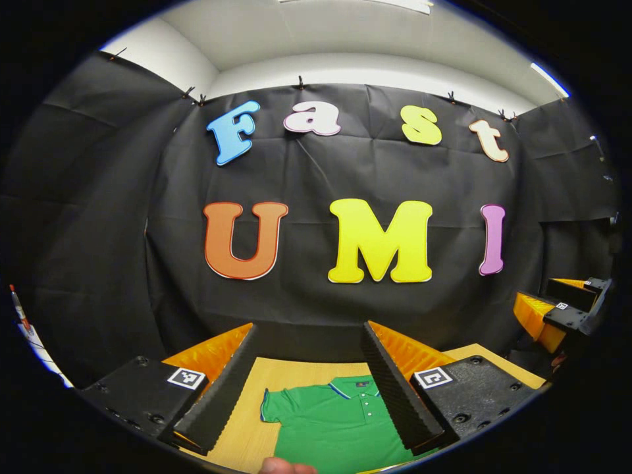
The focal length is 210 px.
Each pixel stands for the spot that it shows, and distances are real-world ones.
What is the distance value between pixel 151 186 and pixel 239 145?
1.333ft

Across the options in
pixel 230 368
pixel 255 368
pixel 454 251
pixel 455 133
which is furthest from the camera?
pixel 455 133

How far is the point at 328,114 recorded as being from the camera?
28.97 inches

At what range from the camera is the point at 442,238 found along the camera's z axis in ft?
1.953

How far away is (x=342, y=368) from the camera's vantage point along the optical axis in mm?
558

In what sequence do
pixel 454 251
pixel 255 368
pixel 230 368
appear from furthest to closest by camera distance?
pixel 454 251, pixel 255 368, pixel 230 368

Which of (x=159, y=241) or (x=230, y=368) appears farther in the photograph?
(x=159, y=241)

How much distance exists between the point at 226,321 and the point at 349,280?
45.0 cm

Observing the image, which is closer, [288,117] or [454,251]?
[454,251]

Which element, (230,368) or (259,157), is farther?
(259,157)

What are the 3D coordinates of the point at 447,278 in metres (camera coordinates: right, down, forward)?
(0.435, 0.152, 0.582)

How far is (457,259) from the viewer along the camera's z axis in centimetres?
58.6

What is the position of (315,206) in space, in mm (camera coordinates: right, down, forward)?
(-1, -111, 666)

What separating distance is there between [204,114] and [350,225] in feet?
3.199

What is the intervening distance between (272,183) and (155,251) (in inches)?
20.48

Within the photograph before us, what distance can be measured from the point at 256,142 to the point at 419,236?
0.712 m

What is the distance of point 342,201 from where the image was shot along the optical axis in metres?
0.656

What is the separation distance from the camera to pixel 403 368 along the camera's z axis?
7.9 centimetres

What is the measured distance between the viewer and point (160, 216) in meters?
0.617

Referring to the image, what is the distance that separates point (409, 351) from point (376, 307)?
21.24 inches

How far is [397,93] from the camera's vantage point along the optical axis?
73.2 centimetres

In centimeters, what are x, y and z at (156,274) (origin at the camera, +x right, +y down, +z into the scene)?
(-59.1, 15.7, 60.2)

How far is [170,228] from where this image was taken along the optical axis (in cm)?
62.5
